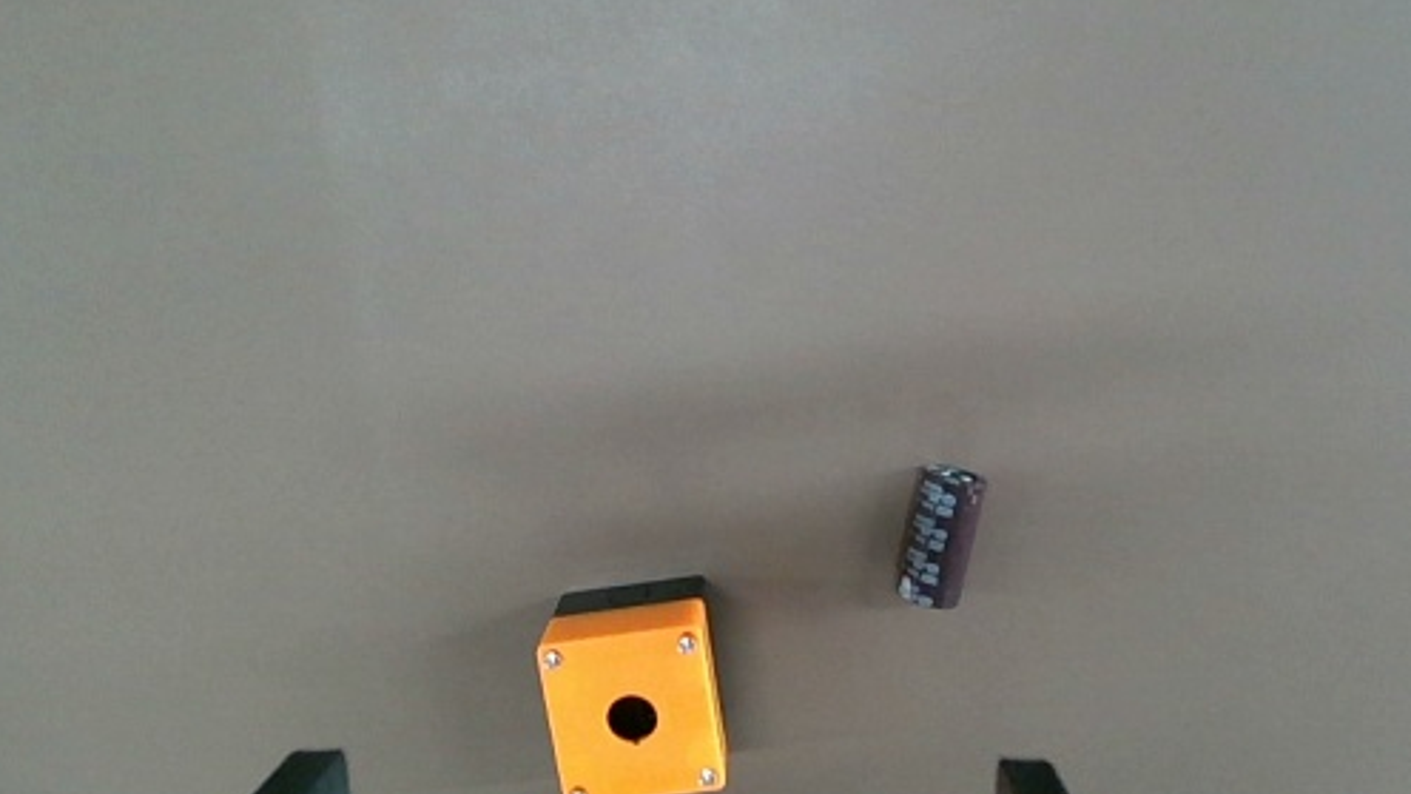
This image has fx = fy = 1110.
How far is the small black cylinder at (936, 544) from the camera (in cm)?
51.6
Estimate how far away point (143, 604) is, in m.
0.529
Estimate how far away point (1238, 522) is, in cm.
53.5
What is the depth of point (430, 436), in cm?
51.8
